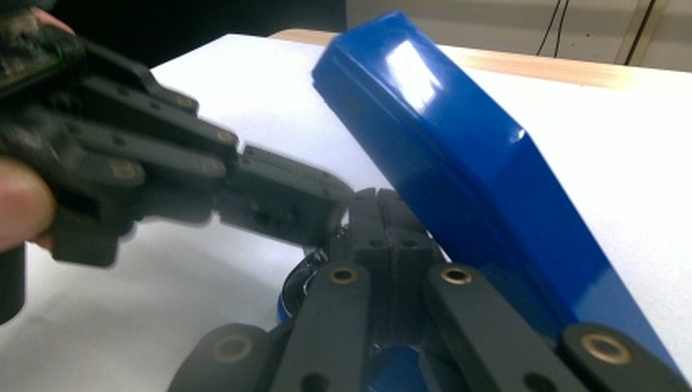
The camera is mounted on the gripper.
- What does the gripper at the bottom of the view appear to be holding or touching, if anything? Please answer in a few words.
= A glossy blue object.
- What's the distance to the spot at x=554, y=121 from the camera position (centimeters)? Just the number.
= 22.2
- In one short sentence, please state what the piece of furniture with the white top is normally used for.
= It is normally used as a flat surface for placing objects or working.
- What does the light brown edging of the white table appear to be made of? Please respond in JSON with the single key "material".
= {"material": "wood"}
